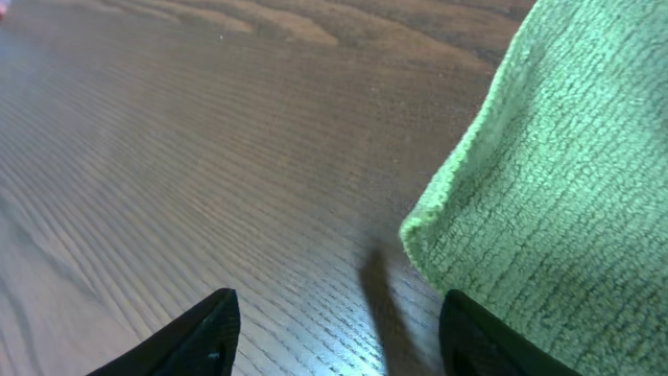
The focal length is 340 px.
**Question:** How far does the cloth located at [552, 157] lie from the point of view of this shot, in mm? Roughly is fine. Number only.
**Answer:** 110

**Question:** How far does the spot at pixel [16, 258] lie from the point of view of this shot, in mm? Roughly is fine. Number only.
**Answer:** 260

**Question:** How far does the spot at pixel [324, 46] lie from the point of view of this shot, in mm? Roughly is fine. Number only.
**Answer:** 166

